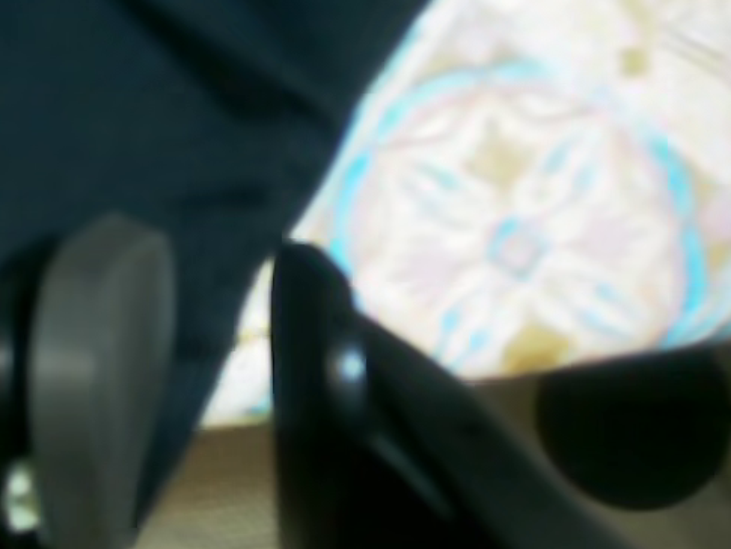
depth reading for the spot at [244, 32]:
0.19 m
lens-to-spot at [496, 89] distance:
0.21 m
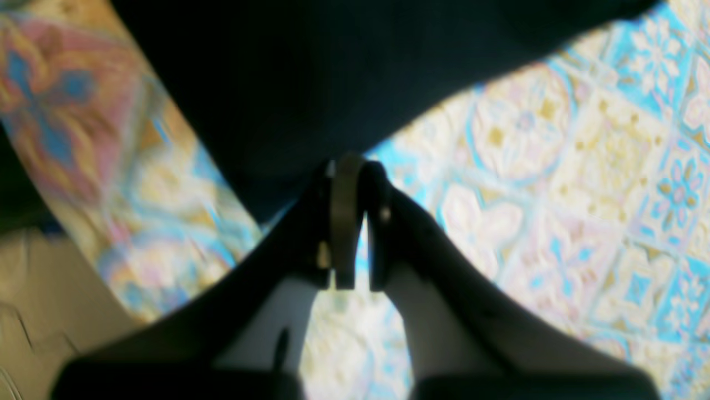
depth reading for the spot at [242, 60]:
0.17 m
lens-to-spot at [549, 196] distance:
0.23 m
